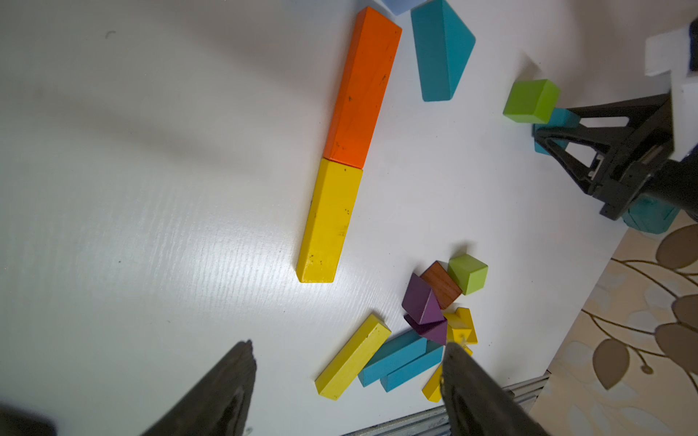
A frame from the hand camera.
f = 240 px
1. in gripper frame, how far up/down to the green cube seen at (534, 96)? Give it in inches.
Up 3.2 inches.
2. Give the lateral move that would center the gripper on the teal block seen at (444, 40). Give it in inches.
Right 2.5 inches.
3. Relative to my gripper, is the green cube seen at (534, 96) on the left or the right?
Right.
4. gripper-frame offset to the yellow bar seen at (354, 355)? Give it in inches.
Right 0.3 inches, then down 5.4 inches, then forward 3.8 inches.
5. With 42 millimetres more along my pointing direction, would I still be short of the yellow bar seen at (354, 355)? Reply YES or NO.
YES.
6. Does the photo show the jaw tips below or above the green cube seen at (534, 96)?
Below.
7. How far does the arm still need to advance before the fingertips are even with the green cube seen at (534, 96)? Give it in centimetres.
18.6 centimetres.
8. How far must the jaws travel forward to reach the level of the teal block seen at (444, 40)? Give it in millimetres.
131 millimetres.
